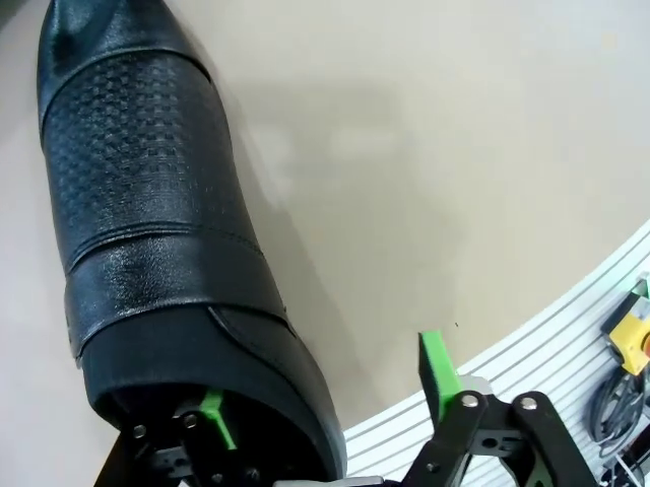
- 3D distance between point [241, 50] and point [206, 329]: 0.126 m
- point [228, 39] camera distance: 0.145 m
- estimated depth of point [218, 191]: 0.110 m
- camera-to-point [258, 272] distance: 0.107 m
